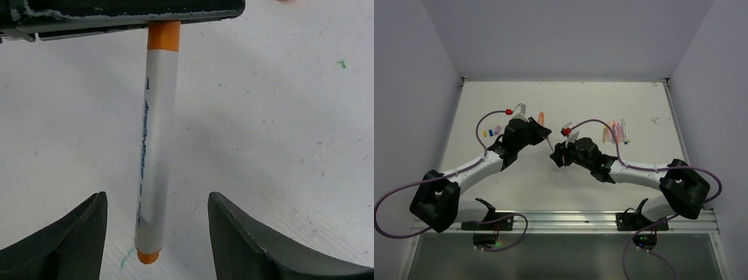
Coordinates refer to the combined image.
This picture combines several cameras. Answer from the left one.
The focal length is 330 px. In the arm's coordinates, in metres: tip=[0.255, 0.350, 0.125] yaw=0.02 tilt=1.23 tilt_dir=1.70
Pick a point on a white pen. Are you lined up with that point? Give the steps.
White pen: at (153, 151)
Where the gripper would land if it went straight down: (156, 187)
Error right in the image ~ 0.005 m
Error up in the image ~ 0.009 m
Image right, in the arm's axes = (cos(yaw), sin(yaw)) = (cos(0.02), sin(0.02)) = (1.000, 0.020)
Image up, in the arm's axes = (-sin(yaw), cos(yaw)) = (-0.020, 1.000)
Move = error right * image right + error up * image up = 0.005 * (1.000, 0.020) + 0.009 * (-0.020, 1.000) = (0.005, 0.009) m
Target = tip + move = (0.255, 0.350) + (0.005, 0.009) = (0.260, 0.359) m
Length of the move = sqrt(0.005**2 + 0.009**2) = 0.010 m
Lined up (within 0.02 m)? 0.010 < 0.02, so yes
